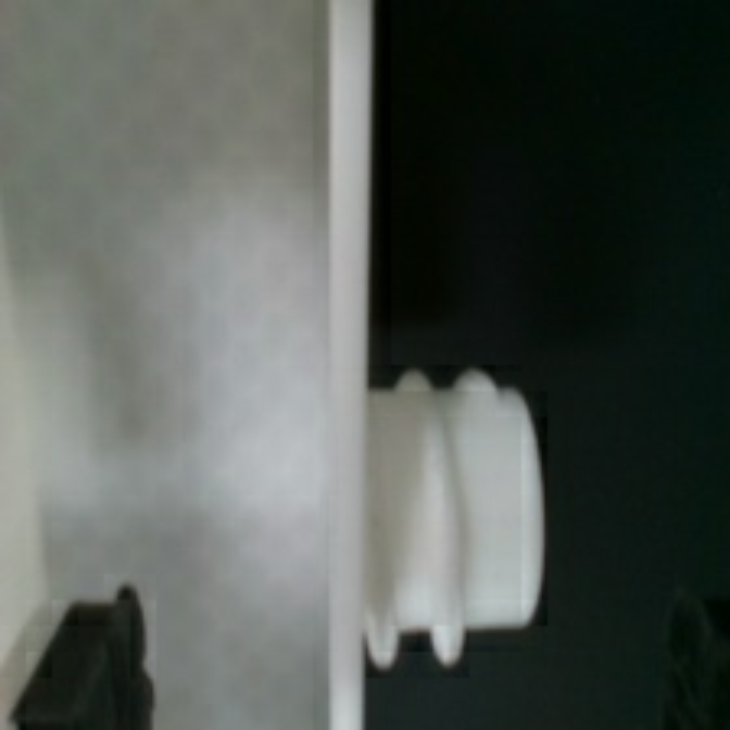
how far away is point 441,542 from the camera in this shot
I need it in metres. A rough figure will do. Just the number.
0.07

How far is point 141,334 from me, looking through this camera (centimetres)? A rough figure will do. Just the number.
10

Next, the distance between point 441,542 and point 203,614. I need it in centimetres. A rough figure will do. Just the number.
6

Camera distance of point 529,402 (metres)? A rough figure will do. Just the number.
0.11

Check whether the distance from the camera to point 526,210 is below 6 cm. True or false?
False.

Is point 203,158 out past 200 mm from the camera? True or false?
False.

